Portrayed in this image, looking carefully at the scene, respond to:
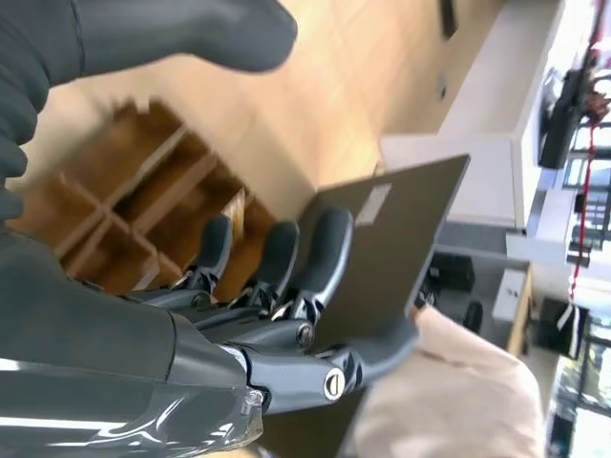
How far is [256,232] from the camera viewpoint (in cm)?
41.6

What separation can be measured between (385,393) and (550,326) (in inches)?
104.72

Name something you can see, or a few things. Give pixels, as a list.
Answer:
- tray (138, 192)

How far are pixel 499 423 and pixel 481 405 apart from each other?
4.7 cm

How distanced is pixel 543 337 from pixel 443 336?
256.8cm

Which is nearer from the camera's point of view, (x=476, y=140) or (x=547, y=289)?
(x=476, y=140)

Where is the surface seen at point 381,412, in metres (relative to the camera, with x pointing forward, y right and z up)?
(0.919, 0.171, -0.414)

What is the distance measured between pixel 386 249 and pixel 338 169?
29.1 cm

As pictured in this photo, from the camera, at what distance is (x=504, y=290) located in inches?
112.25

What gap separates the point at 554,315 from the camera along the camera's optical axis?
3031mm

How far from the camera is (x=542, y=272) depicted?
3.044 m

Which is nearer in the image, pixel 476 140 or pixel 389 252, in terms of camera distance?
pixel 389 252

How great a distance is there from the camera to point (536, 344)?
2.977 m

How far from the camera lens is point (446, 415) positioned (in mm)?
881

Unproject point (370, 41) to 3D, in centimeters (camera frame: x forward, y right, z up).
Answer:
(73.1, 11.6, 33.2)

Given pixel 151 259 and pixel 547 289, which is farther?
pixel 547 289

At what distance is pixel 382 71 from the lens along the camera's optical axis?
30.59 inches

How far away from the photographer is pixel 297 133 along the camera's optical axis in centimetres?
59.5
